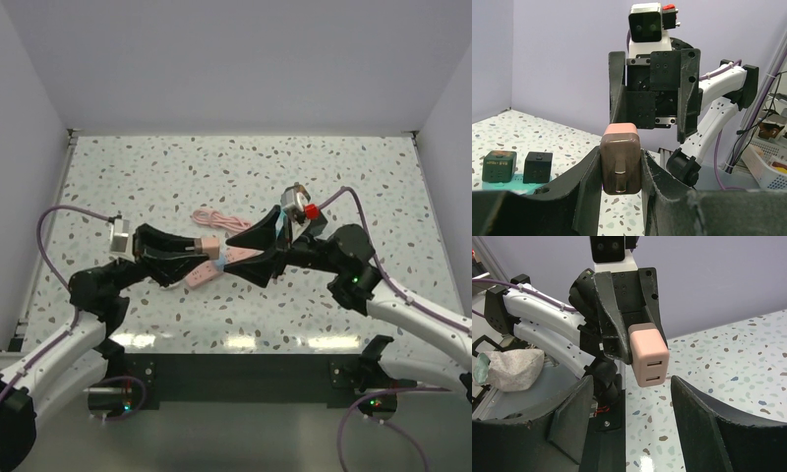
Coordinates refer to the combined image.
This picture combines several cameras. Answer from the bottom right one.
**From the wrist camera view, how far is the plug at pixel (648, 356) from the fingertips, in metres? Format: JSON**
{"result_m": 0.022}

